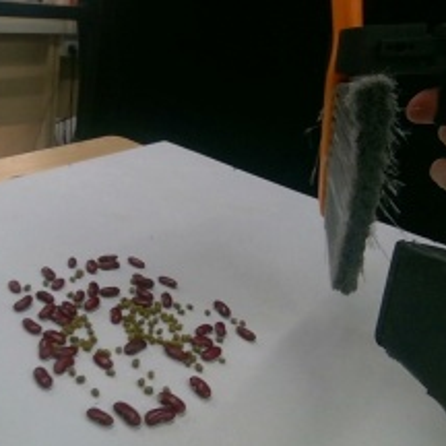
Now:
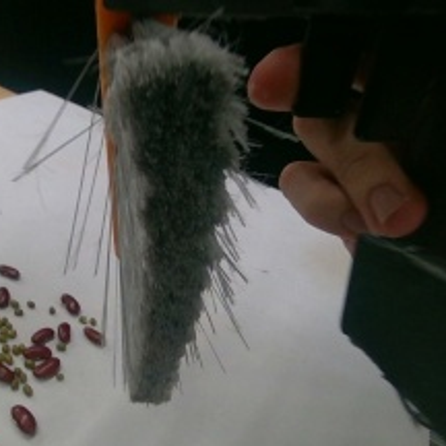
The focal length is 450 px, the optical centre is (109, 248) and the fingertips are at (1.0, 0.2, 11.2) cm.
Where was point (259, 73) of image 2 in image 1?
[413, 104]
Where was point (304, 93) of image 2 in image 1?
[441, 112]
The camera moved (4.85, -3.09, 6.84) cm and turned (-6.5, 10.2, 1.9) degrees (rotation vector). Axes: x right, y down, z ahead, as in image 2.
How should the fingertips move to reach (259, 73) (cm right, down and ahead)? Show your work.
In image 1: (413, 104)
Lens distortion: small
Corrected for the turn = (413, 104) rotated by (6.5, -10.2, -1.9) degrees = (312, 54)
Disparity in x = 312 - 259 = 53 px
Pixels from centre = 312 - 109 = 203 px
Depth = (focal length * move right - pixels from centre * move ahead) / disparity = (450 * 4.85 - 203 * 6.84) / 53 = (2182.5 - 1388.52) / 53 = 793.98 / 53 = 15.0 cm
Right of the camera = (x - centre x) * depth / focal length = (259 - 109) * 15.0 / 450 = 5.0 cm
Down from the camera = (y - centre y) * depth / focal length = (73 - 248) * 15.0 / 450 = -5.8 cm
Offset = (right, down, depth) - fingertips = (5.0, -5.8, 15.0) - (1.0, 0.2, 11.2) = (4.0, -6.0, 3.8) cm
Is that point where the fingertips would close? no
